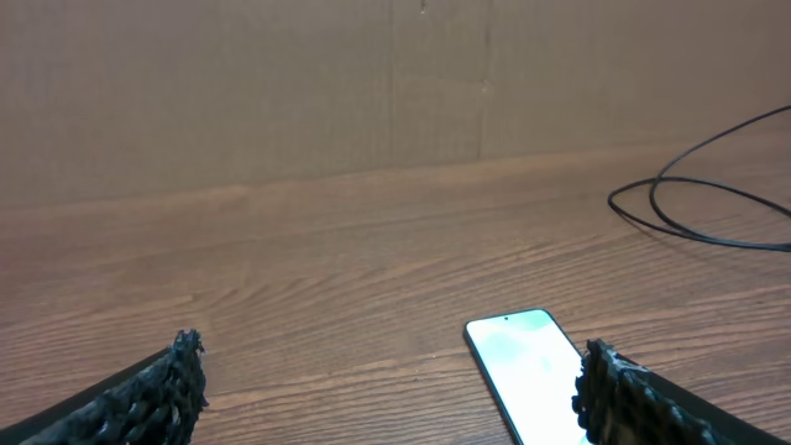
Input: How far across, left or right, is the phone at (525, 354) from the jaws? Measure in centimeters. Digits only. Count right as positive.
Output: 10
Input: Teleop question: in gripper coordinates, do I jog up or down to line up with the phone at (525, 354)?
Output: down
